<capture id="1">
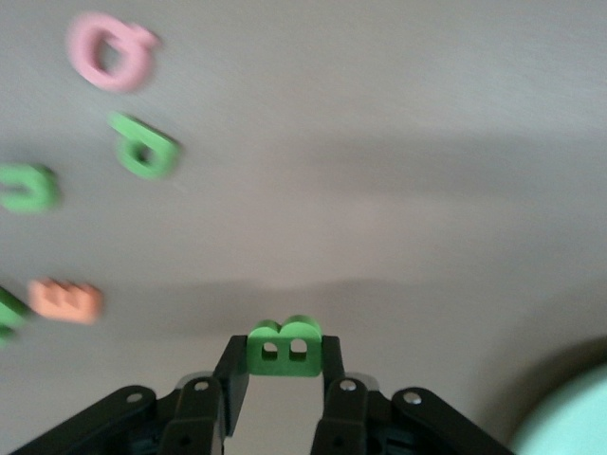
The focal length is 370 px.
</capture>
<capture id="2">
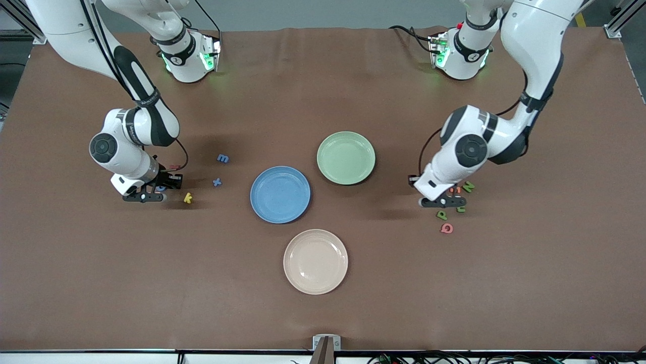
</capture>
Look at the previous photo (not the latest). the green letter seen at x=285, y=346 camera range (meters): 0.151
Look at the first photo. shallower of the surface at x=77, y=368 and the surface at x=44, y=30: surface at x=44, y=30
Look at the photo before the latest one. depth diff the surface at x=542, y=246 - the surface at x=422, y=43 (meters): 0.029
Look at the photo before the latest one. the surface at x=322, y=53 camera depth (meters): 0.180
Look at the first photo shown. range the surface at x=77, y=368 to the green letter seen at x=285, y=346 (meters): 0.162
